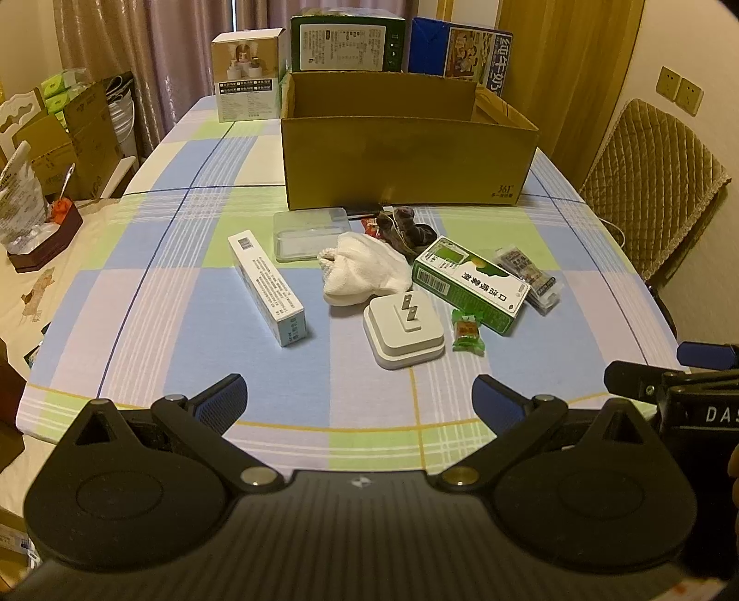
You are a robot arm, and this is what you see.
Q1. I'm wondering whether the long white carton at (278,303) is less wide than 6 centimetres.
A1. Yes

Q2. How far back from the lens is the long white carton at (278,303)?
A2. 28.3 centimetres

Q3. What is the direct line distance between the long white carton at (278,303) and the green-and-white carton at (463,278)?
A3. 17.6 centimetres

